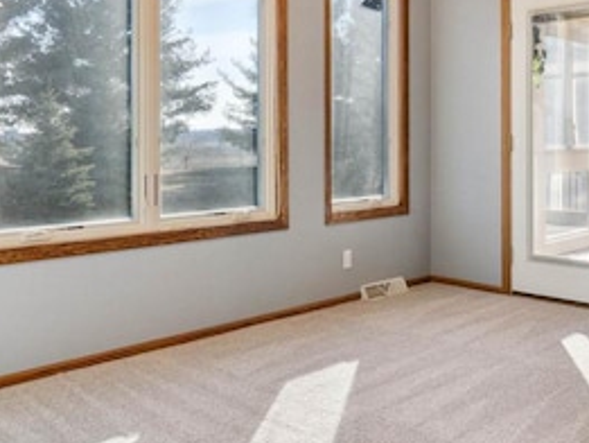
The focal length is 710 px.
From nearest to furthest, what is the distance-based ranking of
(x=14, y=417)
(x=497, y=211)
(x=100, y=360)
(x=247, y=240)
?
(x=14, y=417)
(x=100, y=360)
(x=247, y=240)
(x=497, y=211)

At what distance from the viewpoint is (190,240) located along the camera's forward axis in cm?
385

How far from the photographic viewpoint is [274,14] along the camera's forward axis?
419 centimetres

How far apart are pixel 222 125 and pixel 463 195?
7.04 feet

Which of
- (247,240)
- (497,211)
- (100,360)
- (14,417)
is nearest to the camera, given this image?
(14,417)

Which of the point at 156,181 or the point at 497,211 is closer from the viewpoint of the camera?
the point at 156,181

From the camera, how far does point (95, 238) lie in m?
3.41

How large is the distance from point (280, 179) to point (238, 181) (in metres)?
0.28

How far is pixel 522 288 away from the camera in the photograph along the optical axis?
5.18m

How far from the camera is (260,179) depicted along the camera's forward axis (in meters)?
4.32

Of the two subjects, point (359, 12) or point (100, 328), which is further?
point (359, 12)

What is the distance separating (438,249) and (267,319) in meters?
1.81

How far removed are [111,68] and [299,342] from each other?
69.7 inches

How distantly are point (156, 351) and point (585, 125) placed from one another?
312 cm

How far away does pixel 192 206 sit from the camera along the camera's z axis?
13.0 feet

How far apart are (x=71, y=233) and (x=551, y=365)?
7.98 ft

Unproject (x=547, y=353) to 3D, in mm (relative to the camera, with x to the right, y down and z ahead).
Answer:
(1274, 657, 3904)

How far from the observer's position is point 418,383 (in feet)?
11.1

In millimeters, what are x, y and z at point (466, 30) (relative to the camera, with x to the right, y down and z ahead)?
(1240, -1415, 5240)

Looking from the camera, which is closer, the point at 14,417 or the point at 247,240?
the point at 14,417

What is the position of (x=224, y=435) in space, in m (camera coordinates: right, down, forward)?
(-0.28, 0.79, 2.73)

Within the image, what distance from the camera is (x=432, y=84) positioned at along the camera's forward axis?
17.9ft

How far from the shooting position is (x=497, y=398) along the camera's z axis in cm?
324
